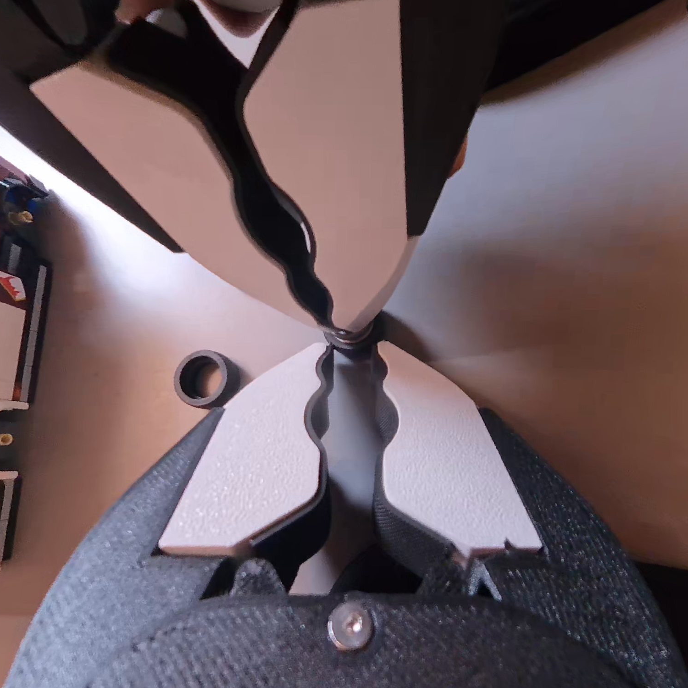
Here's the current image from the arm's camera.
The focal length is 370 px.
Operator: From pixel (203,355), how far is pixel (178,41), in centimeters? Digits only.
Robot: 10.0
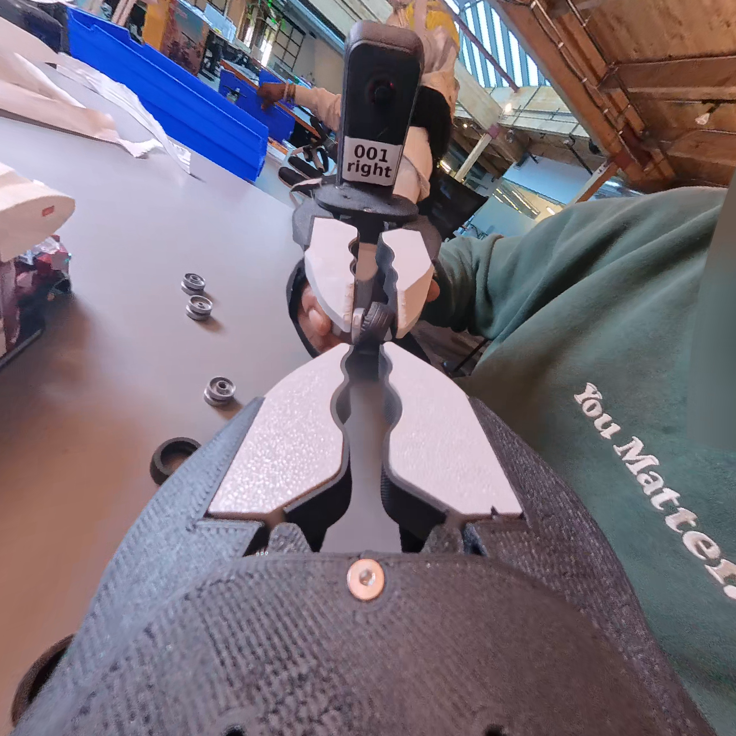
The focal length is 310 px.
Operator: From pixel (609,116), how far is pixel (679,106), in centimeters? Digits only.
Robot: 84.2
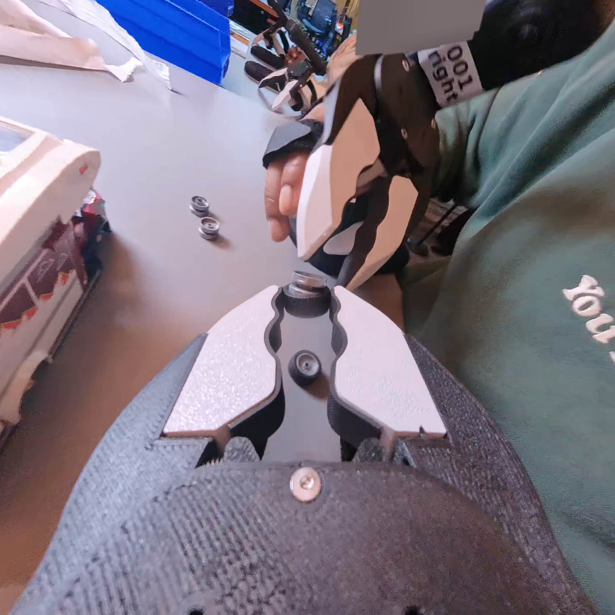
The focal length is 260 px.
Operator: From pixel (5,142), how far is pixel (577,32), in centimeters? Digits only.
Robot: 24.9
